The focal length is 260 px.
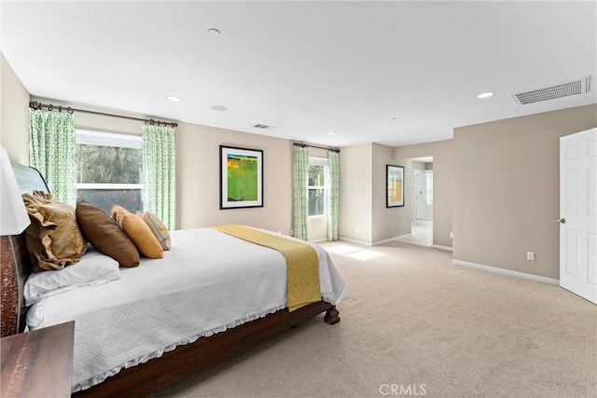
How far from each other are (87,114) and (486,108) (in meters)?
5.26

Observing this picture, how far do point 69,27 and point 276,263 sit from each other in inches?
88.8

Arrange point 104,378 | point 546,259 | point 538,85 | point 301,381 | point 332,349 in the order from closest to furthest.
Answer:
point 104,378, point 301,381, point 332,349, point 538,85, point 546,259

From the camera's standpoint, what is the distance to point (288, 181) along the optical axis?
223 inches

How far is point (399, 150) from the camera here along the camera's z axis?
21.8 feet

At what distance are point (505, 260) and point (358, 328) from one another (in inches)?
122

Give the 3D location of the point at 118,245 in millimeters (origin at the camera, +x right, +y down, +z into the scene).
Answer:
(-1287, 332, 1880)

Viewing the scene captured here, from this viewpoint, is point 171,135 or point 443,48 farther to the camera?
point 171,135

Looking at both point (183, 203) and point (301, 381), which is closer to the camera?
point (301, 381)

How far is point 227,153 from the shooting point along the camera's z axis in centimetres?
466

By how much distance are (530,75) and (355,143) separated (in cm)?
371

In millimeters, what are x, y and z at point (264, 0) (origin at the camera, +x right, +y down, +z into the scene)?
(-199, -1162, 1543)

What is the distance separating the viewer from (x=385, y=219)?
650 centimetres

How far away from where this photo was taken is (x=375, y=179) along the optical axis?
6148 mm

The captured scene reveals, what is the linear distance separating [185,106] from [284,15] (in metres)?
2.28

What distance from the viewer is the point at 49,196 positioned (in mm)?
2146

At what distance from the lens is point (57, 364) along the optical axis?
871mm

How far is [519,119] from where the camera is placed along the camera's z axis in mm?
3906

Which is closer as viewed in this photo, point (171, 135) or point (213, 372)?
point (213, 372)

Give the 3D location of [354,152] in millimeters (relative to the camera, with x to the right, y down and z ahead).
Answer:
(1350, -1134, 6414)

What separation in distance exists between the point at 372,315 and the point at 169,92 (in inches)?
130

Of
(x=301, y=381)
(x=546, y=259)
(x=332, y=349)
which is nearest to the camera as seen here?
(x=301, y=381)

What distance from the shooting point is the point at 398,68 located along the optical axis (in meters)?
2.39
